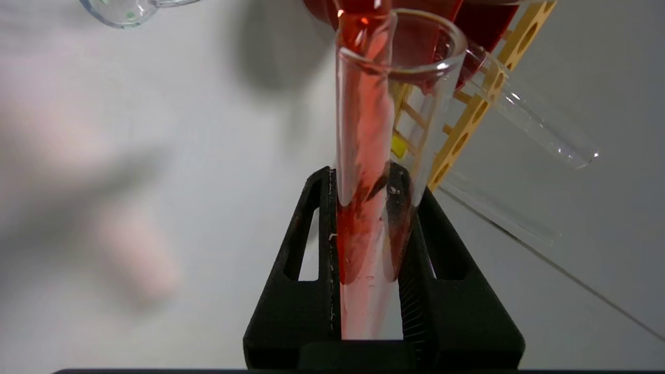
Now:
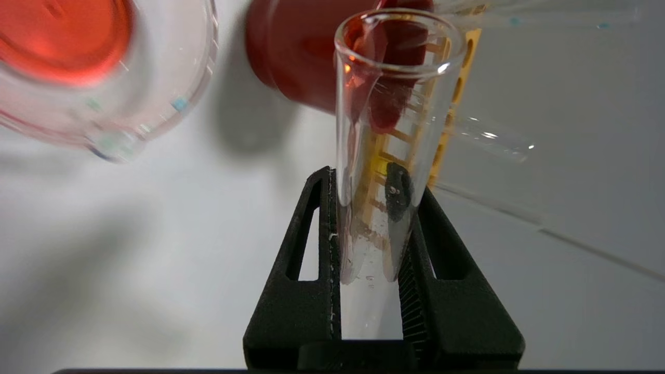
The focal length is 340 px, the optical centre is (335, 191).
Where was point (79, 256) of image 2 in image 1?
[28, 159]
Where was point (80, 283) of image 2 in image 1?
[22, 196]
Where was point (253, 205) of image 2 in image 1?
[257, 154]
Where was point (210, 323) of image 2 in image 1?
[175, 279]
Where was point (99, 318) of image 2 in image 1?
[40, 248]
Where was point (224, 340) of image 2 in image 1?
[185, 300]
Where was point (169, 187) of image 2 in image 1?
[168, 101]
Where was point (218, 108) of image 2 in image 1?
[253, 17]
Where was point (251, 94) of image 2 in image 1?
[294, 14]
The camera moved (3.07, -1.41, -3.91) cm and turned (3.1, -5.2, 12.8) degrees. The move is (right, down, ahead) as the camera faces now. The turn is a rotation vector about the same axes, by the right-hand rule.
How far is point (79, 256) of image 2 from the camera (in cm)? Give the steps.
Same point in image 1: (28, 159)
Lens distortion: small
Without the rotation = (28, 159) rotated by (-3.1, 5.2, -12.8) degrees = (82, 240)
Disparity in y = 240 - 256 = -16 px
Pixels from centre = 240 - 191 = 49 px
Depth = (focal length * move down - pixels from centre * move ahead) / disparity = (340 * (-1.41) - 49 * (-3.91)) / (-16) = (-479.4 - (-191.59)) / (-16) = -287.81 / (-16) = 18.0 cm
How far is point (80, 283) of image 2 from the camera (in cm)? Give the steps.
Same point in image 1: (22, 196)
Lens distortion: small
Without the rotation = (22, 196) rotated by (-3.1, 5.2, -12.8) degrees = (83, 275)
Disparity in y = 275 - 283 = -8 px, too small to triangulate
Depth: about 17.8 cm
